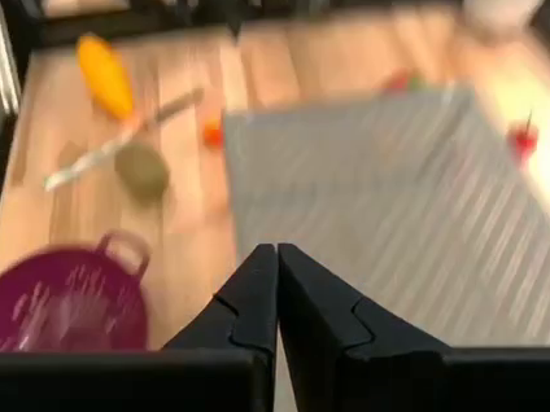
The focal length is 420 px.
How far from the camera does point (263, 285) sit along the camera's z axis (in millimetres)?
80

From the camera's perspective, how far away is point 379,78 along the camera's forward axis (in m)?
0.562

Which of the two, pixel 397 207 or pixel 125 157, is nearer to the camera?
pixel 397 207

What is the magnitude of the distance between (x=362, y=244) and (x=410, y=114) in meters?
0.131

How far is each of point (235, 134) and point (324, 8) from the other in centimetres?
39.1

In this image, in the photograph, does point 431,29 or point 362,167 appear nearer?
point 362,167

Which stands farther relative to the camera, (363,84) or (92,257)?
(363,84)

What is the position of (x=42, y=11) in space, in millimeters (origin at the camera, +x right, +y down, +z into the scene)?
(-350, -294, 600)

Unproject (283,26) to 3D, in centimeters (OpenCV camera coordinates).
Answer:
(1.2, -26.5, 61.7)

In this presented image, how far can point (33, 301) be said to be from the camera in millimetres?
369

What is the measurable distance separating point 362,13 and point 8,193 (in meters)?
0.543

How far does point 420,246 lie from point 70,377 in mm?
304

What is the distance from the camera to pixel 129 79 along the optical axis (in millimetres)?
554

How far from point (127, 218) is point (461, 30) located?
0.529 meters

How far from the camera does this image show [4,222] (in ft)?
1.437

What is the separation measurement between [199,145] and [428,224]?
11.11 inches

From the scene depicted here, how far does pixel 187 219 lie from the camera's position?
0.445 m

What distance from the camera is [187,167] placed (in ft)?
1.572

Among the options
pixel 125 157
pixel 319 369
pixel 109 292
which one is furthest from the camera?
pixel 125 157

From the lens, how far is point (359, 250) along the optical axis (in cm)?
30.8

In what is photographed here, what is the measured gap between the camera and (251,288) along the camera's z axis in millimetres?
79

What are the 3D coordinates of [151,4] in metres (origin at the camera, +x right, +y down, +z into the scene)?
(-0.169, -0.276, 0.558)

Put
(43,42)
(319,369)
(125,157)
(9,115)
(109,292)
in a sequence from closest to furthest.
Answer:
(319,369), (109,292), (125,157), (9,115), (43,42)
